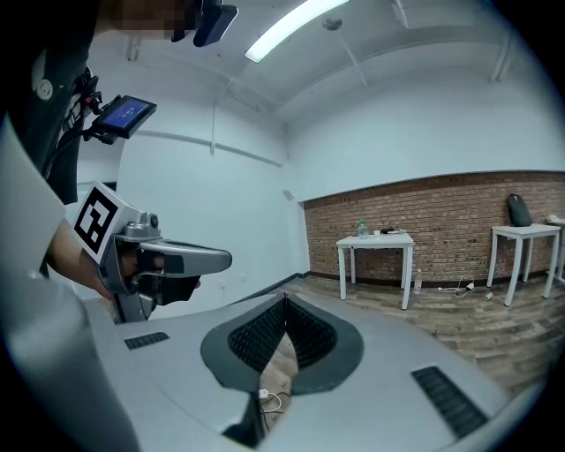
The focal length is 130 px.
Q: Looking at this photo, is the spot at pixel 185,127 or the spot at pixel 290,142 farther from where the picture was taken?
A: spot at pixel 290,142
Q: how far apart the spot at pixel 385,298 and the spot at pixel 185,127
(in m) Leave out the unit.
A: 3.28
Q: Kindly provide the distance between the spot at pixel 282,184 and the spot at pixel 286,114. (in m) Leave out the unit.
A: 1.50
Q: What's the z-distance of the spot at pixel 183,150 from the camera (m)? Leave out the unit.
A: 1.21
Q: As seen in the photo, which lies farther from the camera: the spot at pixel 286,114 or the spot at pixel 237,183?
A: spot at pixel 286,114
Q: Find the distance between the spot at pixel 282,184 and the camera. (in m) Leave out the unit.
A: 2.37
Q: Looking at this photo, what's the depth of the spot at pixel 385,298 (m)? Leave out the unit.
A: 1.34
